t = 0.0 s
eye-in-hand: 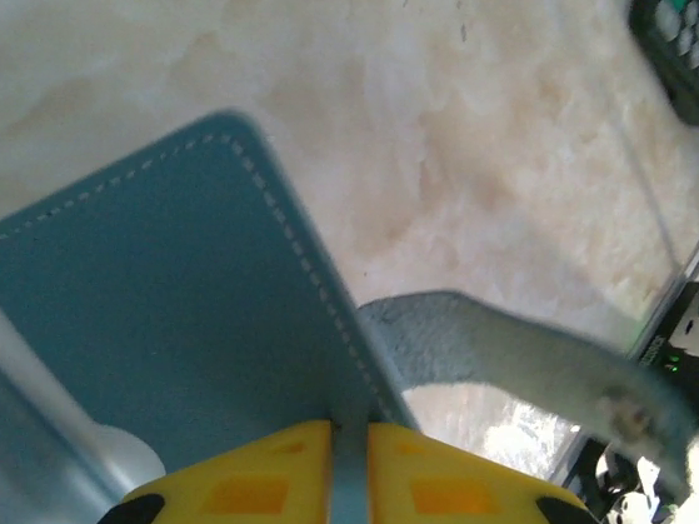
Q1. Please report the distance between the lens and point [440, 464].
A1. 7.3 cm

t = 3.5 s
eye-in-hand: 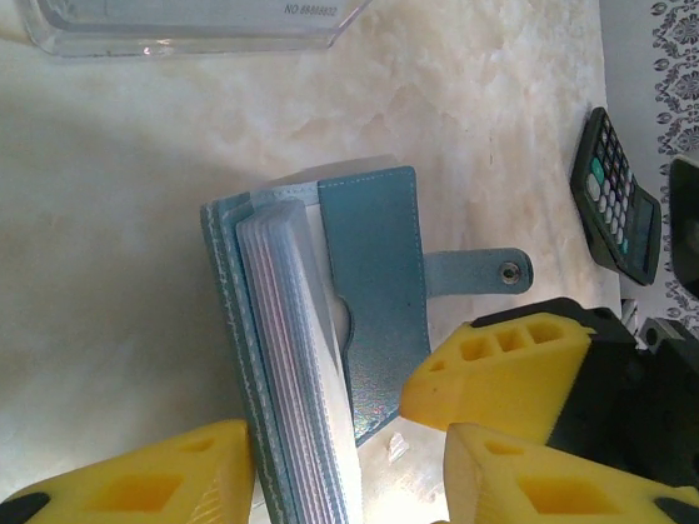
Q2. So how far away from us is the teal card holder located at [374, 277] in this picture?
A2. 19.0 cm

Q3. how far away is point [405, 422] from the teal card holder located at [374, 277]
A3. 7.6 cm

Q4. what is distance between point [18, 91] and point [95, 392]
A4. 7.1 cm

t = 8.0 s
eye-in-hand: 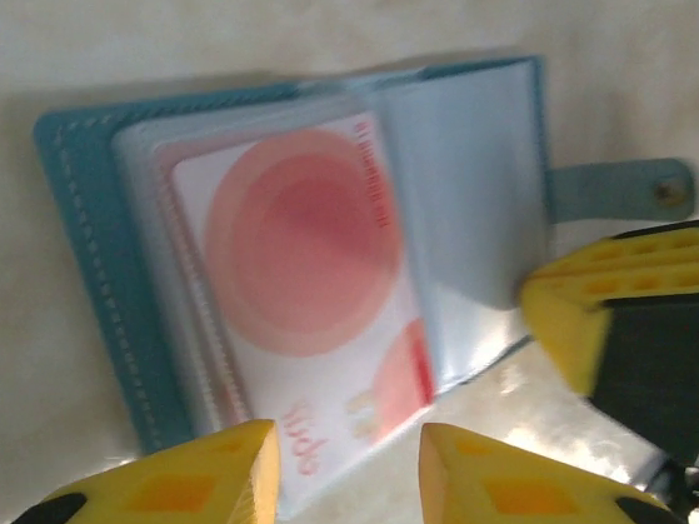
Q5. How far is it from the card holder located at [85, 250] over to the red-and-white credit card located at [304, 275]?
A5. 4.8 cm

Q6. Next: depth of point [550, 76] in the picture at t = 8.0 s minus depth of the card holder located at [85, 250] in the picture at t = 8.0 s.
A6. 9.3 cm

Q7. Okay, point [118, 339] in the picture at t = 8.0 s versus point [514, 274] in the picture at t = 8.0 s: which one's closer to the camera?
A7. point [118, 339] in the picture at t = 8.0 s

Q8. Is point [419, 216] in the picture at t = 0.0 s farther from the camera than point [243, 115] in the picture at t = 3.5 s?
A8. yep

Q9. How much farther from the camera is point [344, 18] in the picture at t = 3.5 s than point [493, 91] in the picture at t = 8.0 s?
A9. 3.4 cm

